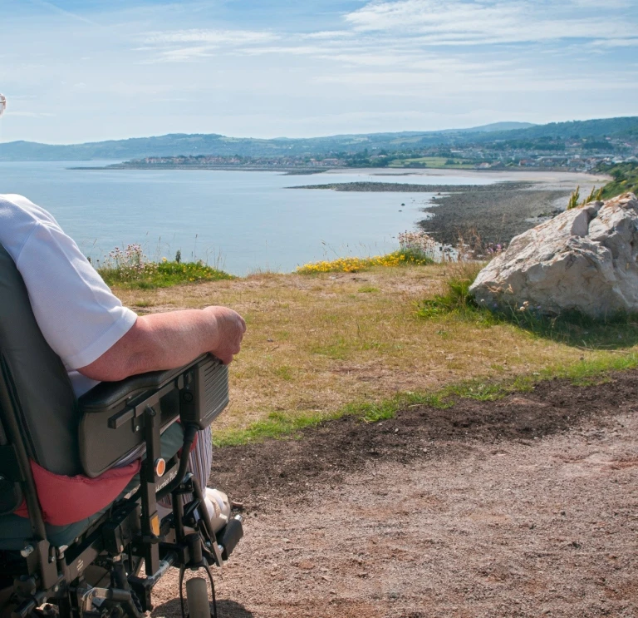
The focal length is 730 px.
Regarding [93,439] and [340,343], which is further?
[340,343]

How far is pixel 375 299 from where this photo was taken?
9570mm

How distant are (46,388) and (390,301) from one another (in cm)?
777

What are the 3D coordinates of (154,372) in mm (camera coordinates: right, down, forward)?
(-456, 175, 2006)

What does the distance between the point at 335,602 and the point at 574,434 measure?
2.39 meters

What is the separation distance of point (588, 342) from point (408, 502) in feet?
13.8

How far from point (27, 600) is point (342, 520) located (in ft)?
6.13

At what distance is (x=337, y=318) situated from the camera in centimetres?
828

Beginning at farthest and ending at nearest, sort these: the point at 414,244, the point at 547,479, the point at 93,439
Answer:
the point at 414,244, the point at 547,479, the point at 93,439

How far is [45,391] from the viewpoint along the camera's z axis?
5.67 feet

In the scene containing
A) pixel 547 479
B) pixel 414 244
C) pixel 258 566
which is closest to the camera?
pixel 258 566

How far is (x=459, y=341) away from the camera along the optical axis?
709 centimetres

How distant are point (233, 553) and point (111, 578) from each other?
3.67ft

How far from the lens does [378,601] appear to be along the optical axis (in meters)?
2.79

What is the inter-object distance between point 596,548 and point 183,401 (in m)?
2.02

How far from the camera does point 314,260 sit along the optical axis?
17547mm

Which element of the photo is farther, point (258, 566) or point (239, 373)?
point (239, 373)

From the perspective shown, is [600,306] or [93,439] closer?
[93,439]

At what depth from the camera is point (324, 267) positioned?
1275 cm

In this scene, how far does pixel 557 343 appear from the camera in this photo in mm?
7078

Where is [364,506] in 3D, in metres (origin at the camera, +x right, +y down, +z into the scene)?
(0.22, 0.98, 3.60)

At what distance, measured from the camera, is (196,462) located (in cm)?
259

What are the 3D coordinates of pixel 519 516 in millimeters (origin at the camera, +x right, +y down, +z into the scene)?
(958, 992, 3465)
